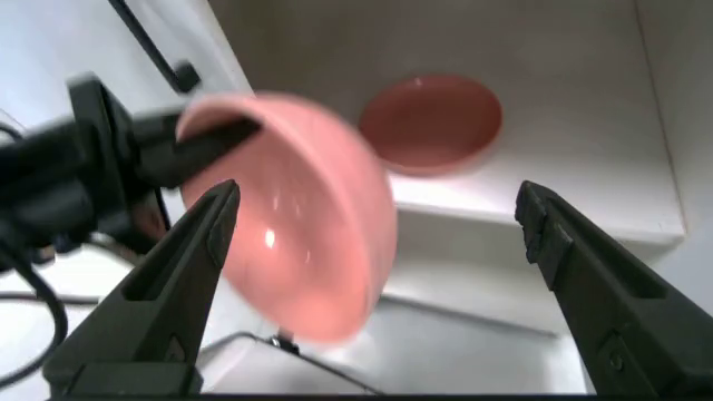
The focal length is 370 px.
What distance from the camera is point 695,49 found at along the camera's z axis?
318 millimetres

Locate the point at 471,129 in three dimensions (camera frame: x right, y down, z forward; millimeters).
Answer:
(135, -82, 401)

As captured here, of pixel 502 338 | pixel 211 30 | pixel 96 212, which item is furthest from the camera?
pixel 502 338

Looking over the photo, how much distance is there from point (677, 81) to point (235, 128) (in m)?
0.413

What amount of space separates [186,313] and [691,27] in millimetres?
468

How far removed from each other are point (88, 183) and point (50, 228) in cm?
3.2

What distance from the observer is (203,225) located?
98 millimetres

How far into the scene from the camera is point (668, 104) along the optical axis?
1.160 ft

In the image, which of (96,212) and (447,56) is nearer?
(96,212)

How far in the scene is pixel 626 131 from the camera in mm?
370

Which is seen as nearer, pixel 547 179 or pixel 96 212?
pixel 96 212

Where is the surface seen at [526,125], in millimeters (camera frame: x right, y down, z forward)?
(199, -88, 406)

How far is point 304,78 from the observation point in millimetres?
550

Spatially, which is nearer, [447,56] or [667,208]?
[667,208]

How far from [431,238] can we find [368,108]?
0.298m

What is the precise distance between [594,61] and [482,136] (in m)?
0.185

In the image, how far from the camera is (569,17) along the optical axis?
0.485 meters

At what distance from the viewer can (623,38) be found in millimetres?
438

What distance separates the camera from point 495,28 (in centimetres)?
51.0

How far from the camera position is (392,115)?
44.7 cm

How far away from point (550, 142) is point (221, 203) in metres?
0.383

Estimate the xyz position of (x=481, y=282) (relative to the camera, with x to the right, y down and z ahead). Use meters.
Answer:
(0.218, 0.132, 0.600)

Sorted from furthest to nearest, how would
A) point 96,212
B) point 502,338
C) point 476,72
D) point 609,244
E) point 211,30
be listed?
point 502,338, point 476,72, point 211,30, point 96,212, point 609,244
